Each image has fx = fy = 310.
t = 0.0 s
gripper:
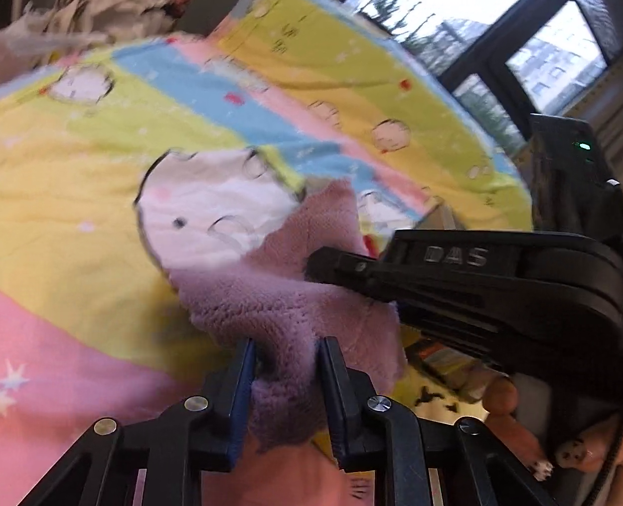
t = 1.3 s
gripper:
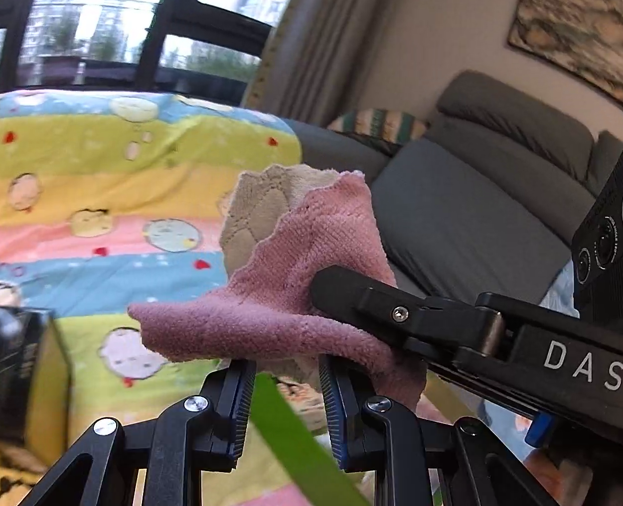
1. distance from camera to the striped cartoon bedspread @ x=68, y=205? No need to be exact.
about 408 millimetres
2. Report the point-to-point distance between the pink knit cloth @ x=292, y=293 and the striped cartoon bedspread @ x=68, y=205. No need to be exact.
about 511 millimetres
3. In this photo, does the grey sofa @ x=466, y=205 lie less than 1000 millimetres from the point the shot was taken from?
yes
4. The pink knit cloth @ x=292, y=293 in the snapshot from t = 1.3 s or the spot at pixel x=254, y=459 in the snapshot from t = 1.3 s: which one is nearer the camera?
the pink knit cloth @ x=292, y=293 in the snapshot from t = 1.3 s
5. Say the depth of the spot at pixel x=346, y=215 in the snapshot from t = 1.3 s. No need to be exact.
about 137 millimetres
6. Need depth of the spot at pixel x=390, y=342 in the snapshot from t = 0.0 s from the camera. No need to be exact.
about 134 millimetres
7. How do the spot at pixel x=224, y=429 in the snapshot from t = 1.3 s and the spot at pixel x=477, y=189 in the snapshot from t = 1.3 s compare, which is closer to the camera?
the spot at pixel x=224, y=429 in the snapshot from t = 1.3 s
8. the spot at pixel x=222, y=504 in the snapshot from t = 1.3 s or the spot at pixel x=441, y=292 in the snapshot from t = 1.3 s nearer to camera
the spot at pixel x=222, y=504 in the snapshot from t = 1.3 s
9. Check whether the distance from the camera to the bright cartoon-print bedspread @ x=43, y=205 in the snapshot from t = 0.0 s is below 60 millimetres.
no
